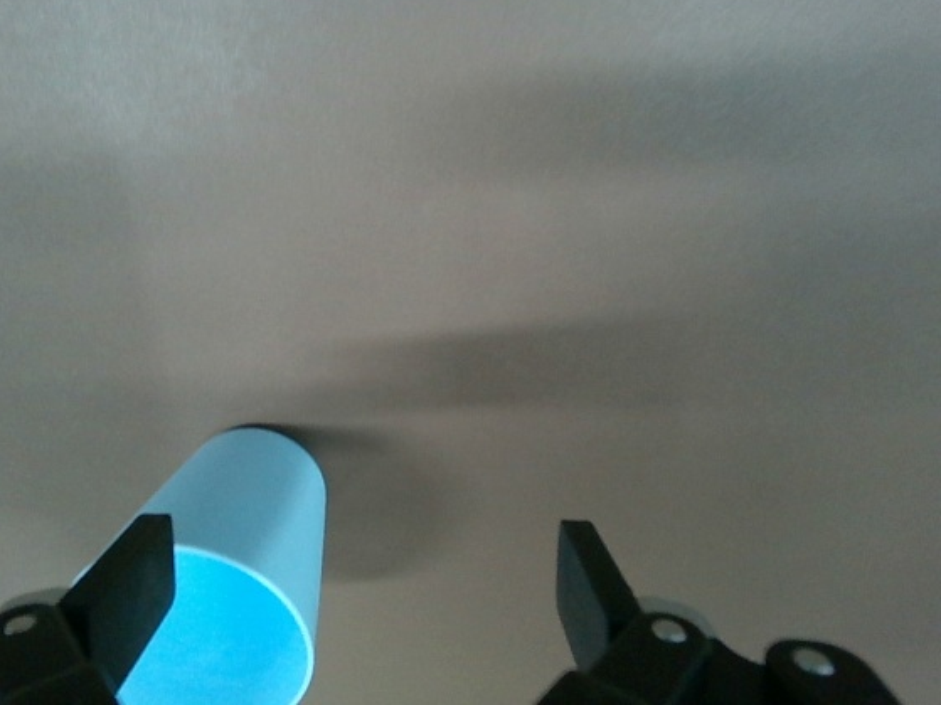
How far sideways must you move the gripper to be aligned with the point at x=251, y=522? In m, please. Leave out the unit. Count left as positive.
=> 0.038
What forward advance puts the fingertips level with the point at x=251, y=522? In m, please. Leave out the unit.
=> 0.038
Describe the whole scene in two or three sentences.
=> A light blue cylinder with a brighter blue end stands on a plain grey-beige surface, towards the lower left. Two black gripper fingers reach in from the bottom corners, and the left one overlaps the cylinder in the view. Soft shadows fall across the otherwise empty surface.
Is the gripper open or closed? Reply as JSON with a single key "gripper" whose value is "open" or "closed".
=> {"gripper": "open"}
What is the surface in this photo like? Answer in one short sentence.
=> It is a plain, smooth-looking grey-beige surface with soft shadows on it.
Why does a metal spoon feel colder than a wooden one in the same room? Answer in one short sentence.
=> Metal conducts heat away from your hand faster than wood does.
